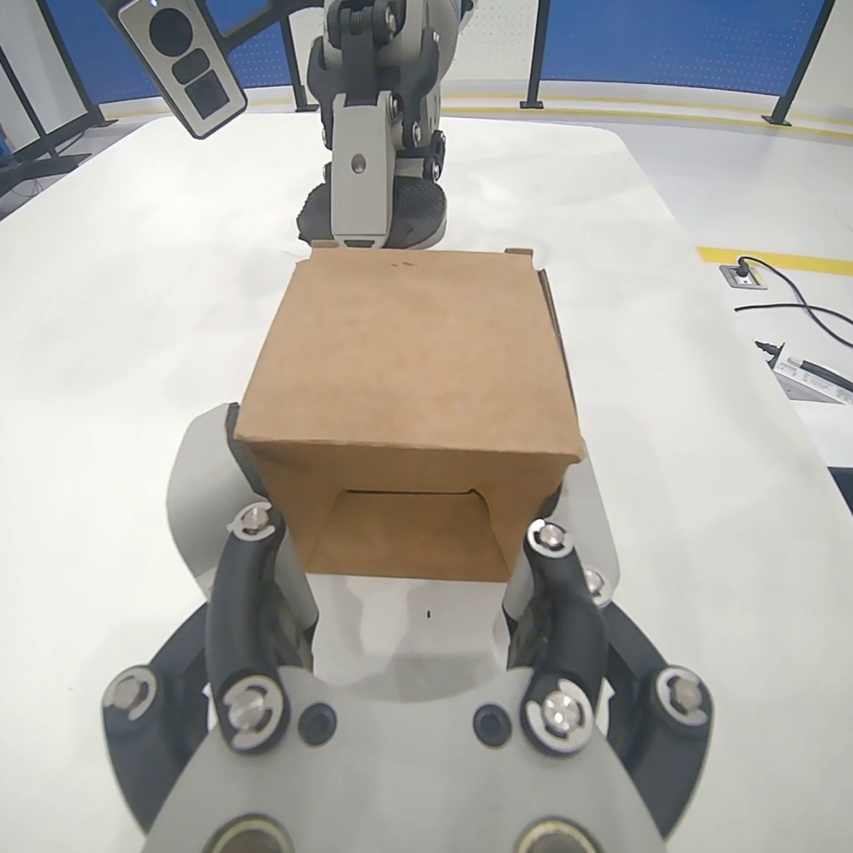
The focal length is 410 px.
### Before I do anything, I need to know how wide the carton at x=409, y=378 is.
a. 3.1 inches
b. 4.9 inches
a. 3.1 inches

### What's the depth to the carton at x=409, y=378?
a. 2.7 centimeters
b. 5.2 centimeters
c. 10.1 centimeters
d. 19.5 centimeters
c. 10.1 centimeters

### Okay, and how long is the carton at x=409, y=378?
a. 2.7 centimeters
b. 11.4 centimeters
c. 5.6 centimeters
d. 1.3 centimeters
b. 11.4 centimeters

